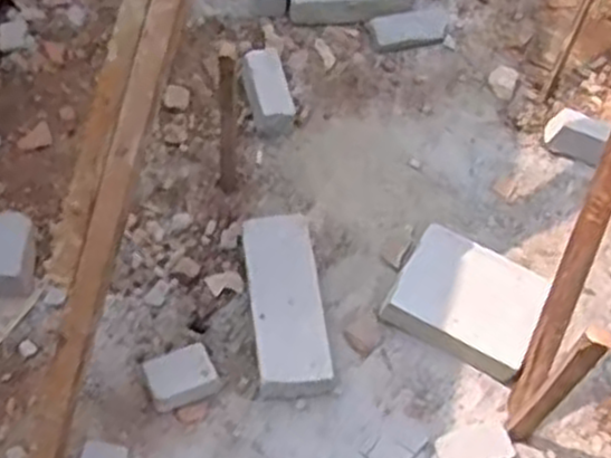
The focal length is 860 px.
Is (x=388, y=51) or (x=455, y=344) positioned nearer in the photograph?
(x=455, y=344)

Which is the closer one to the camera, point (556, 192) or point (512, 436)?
point (512, 436)

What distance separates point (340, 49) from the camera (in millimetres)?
1915

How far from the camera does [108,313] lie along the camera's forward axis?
5.155ft

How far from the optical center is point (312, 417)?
59.98 inches

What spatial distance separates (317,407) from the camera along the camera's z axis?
5.026ft

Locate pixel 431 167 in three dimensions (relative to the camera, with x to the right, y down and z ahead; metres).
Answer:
(0.260, -0.128, 1.783)

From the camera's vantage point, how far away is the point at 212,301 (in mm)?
1617

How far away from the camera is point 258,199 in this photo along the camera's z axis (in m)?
1.72

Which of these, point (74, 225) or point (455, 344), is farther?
point (455, 344)

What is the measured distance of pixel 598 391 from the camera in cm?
161.1

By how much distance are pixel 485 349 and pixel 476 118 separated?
0.55 m

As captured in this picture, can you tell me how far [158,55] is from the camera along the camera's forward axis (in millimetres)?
1163

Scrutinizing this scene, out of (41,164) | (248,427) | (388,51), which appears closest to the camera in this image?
(248,427)

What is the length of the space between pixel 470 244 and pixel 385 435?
385 millimetres

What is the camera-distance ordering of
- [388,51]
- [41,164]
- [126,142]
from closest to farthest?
[126,142] → [41,164] → [388,51]

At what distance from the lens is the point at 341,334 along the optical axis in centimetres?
161.1

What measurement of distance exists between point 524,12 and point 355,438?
42.88 inches

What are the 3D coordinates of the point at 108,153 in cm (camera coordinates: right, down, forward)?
(-27.3, -10.4, 117.8)

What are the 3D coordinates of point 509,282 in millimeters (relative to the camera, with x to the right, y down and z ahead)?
(373, 97, 1591)

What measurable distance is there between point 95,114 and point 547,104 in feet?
3.62

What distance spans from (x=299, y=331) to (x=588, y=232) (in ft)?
1.67

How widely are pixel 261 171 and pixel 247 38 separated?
340 mm
